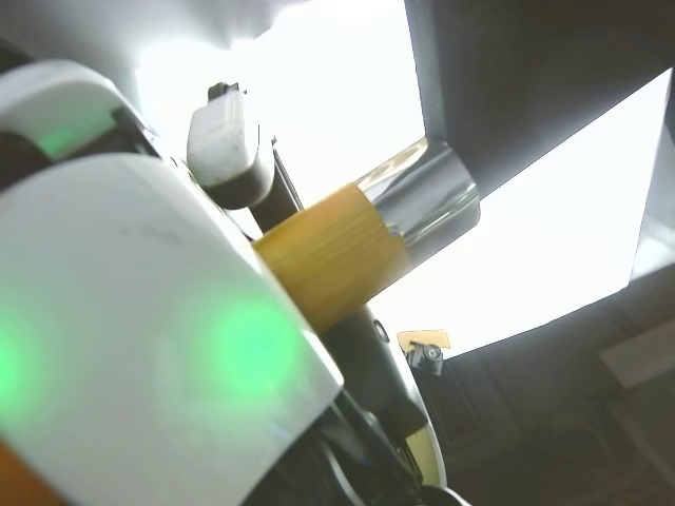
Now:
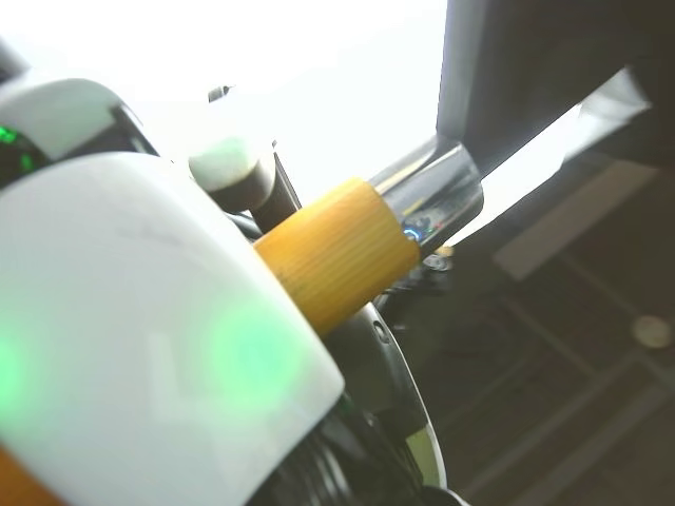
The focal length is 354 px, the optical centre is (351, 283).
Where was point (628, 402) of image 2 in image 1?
out of view
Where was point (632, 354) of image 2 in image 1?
out of view
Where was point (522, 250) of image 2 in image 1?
[636, 356]
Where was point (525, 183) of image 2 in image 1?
[582, 297]
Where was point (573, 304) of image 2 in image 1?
out of view
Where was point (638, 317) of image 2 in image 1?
out of view
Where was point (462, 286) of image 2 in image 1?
[558, 380]
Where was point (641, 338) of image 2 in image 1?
out of view
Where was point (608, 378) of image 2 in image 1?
out of view
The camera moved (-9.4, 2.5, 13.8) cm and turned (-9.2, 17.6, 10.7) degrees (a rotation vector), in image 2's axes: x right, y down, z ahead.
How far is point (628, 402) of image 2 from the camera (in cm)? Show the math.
Match in image 1: out of view, so can't triangulate
Depth ~ 177.6 cm
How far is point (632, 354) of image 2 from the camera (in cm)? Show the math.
Match in image 1: out of view, so can't triangulate
Depth ~ 181.4 cm
